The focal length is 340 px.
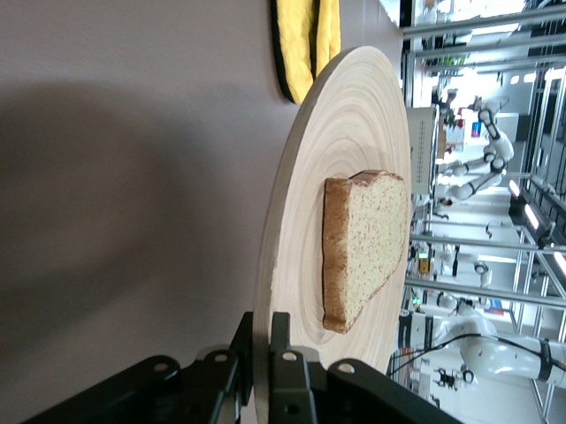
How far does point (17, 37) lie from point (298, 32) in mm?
357

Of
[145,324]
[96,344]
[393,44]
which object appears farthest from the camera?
[393,44]

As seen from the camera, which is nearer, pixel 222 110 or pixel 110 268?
pixel 110 268

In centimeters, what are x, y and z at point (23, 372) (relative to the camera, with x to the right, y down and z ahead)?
(-14.5, 8.7, 18.8)

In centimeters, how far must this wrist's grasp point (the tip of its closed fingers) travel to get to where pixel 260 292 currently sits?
4.3

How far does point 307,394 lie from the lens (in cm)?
9.4

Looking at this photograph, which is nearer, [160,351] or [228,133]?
[160,351]

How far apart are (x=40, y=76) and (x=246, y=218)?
24.2cm

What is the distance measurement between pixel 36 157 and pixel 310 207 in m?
0.16

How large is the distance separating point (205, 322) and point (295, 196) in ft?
0.65

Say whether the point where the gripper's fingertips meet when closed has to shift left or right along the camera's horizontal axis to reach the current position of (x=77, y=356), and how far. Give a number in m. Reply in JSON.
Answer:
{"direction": "left", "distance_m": 0.123}

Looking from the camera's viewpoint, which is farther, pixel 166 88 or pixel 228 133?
pixel 228 133

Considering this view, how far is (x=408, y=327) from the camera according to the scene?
42.61 inches

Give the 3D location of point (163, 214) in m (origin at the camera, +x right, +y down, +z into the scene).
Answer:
(-0.099, -0.001, 0.276)

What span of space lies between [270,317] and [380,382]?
46 mm

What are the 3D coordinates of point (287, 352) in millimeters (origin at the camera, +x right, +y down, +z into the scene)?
(1, 49, 124)

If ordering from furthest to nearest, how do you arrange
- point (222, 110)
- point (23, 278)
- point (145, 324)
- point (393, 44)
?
point (393, 44), point (222, 110), point (145, 324), point (23, 278)

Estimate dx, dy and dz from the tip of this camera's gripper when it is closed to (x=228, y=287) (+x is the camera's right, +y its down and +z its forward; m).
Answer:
(-0.052, 0.016, 0.208)

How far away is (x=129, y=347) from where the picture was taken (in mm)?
254

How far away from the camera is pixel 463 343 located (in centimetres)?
101.2

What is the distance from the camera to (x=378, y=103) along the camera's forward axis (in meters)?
0.26

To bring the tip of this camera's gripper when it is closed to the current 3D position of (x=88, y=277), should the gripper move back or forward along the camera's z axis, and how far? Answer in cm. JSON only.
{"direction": "forward", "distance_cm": 5.5}

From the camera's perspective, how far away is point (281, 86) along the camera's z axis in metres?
0.45

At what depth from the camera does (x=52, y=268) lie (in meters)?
0.20

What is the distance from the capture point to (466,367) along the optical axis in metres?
1.05

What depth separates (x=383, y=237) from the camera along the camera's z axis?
294 mm

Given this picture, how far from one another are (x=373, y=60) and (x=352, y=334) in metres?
0.22
